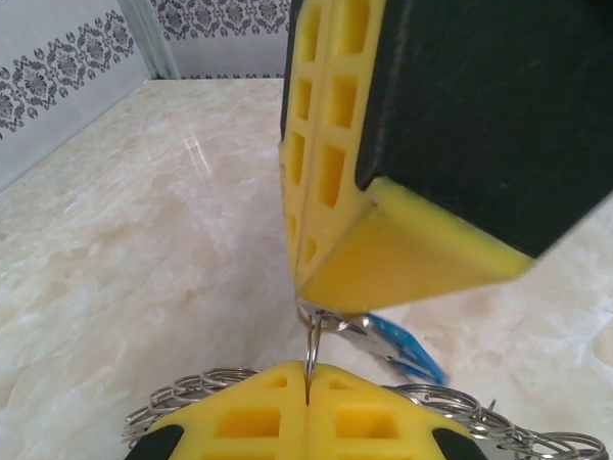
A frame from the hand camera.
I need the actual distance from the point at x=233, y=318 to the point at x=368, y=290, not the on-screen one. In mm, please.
232 millimeters

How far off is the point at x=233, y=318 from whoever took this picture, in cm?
29.1 centimeters

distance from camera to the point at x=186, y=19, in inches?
26.5 inches

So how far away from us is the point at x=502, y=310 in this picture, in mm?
258 millimeters

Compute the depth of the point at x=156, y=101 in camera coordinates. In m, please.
0.613 meters

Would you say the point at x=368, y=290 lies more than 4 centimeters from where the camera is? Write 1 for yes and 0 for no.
1

